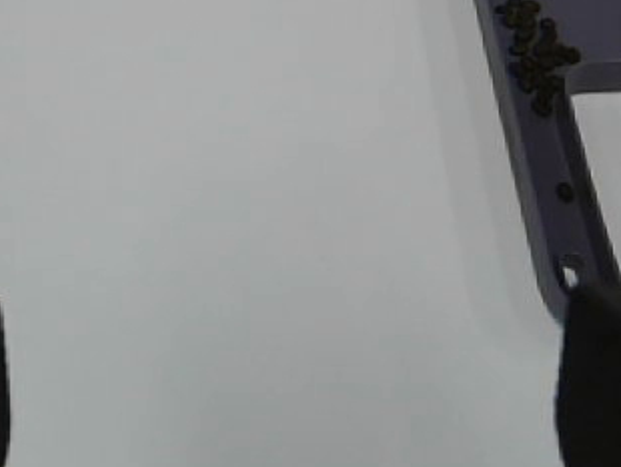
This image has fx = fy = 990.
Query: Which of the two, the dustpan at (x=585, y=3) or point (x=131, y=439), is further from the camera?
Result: Looks like the dustpan at (x=585, y=3).
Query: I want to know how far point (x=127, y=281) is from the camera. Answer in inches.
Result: It's 16.1 inches away.
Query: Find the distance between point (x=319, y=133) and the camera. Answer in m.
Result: Roughly 0.450 metres.
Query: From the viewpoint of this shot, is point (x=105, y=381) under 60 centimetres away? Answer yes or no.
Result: Yes
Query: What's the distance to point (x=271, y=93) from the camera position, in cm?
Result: I'd say 46.3 centimetres.
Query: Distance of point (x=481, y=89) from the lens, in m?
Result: The depth is 0.466 metres.
